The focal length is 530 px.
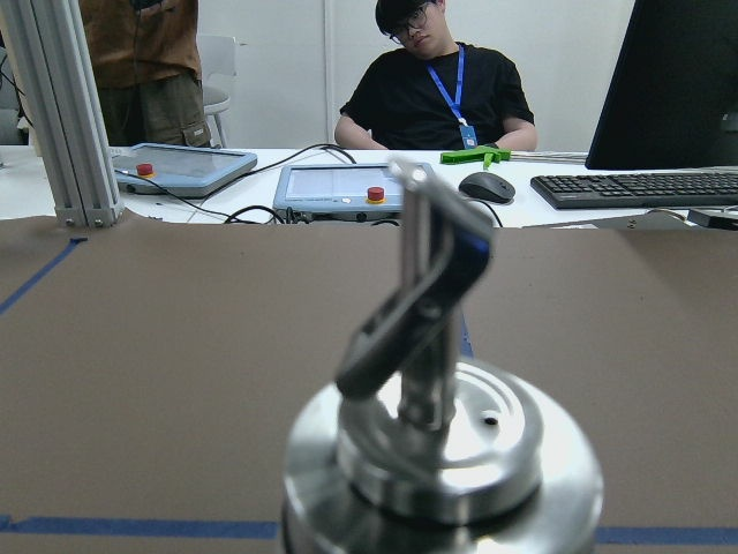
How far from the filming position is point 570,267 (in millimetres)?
546

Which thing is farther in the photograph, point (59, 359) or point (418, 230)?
point (59, 359)

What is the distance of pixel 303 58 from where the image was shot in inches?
91.56

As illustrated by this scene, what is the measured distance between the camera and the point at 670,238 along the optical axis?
1.993ft

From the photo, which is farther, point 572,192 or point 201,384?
point 572,192

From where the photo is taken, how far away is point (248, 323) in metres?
0.449

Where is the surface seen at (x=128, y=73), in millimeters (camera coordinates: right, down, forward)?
(-655, -547, 1443)

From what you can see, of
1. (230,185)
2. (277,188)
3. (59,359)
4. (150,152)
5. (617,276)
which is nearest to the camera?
(59,359)

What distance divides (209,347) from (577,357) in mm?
287

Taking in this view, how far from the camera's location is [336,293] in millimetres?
494

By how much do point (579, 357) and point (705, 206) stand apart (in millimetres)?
736

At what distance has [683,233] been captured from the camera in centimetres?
62.1

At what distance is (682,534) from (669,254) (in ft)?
1.207

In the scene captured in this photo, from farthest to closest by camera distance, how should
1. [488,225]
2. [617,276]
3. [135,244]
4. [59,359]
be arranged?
[135,244] > [617,276] > [59,359] > [488,225]

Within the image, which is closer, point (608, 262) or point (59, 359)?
point (59, 359)

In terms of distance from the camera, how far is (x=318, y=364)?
1.318ft

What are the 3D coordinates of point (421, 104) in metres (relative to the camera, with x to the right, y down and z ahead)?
(0.155, -0.520, 1.624)

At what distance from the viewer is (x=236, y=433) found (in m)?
0.339

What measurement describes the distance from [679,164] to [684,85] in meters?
0.116

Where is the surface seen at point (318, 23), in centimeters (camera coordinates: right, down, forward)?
(-21.9, -106.9, 226.6)

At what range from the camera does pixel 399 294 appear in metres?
0.165

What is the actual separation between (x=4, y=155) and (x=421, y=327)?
1.400m

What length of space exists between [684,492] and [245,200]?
83.1 centimetres
